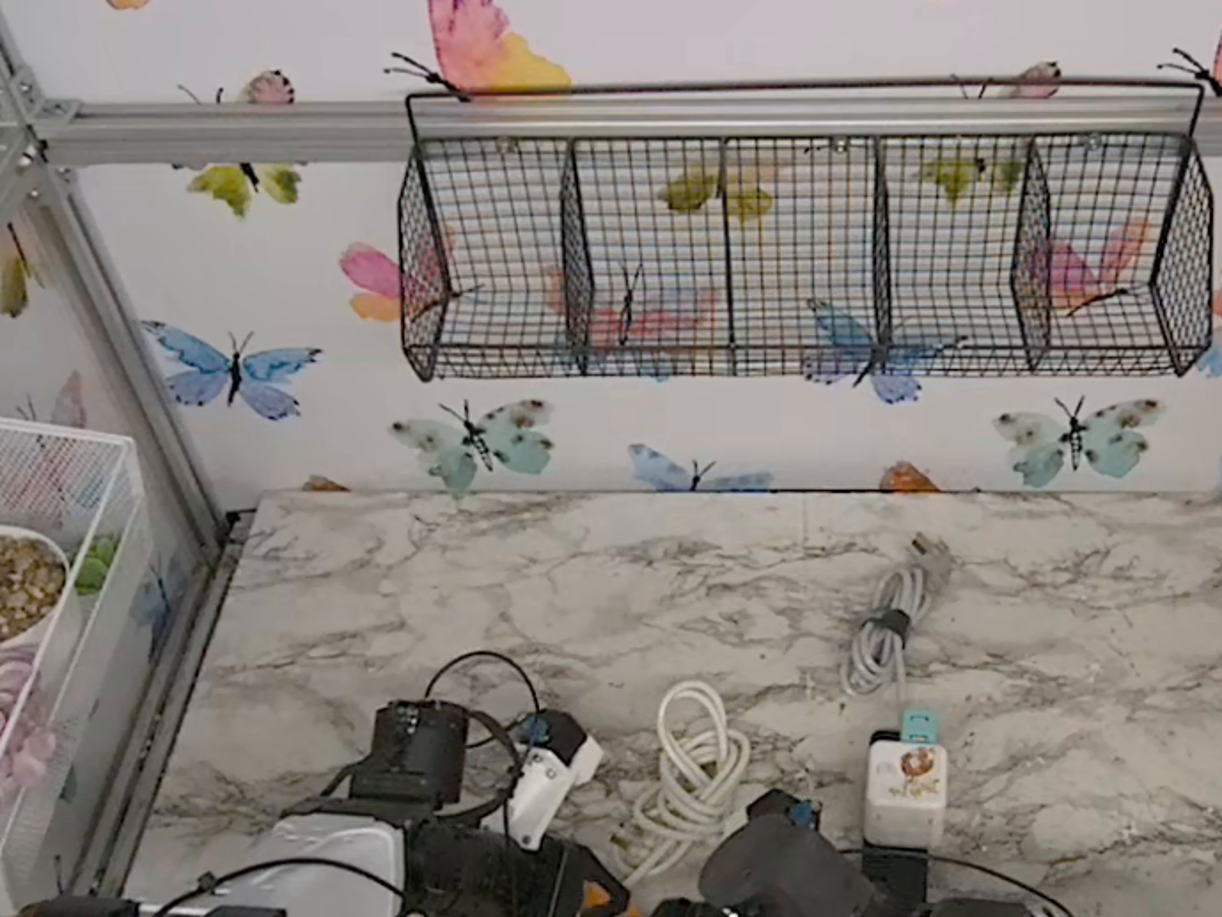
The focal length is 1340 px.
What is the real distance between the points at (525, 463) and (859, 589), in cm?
34.0
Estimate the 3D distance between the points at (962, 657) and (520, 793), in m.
0.43
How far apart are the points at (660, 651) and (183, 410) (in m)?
0.47
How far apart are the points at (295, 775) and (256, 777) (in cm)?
3.1
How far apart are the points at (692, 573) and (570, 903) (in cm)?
40.5
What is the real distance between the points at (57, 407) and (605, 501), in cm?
45.5
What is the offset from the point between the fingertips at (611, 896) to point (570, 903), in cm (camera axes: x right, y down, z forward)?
-1.6, -1.0, -8.0
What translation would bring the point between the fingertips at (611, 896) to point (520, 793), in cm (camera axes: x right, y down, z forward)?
-4.8, -8.2, -8.4
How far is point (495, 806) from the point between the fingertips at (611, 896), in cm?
14.3
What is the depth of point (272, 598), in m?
1.19
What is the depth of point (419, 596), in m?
1.18
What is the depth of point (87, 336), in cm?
106.1
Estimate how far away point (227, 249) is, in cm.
104.7
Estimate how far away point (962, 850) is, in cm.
101.8
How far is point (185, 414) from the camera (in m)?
1.17
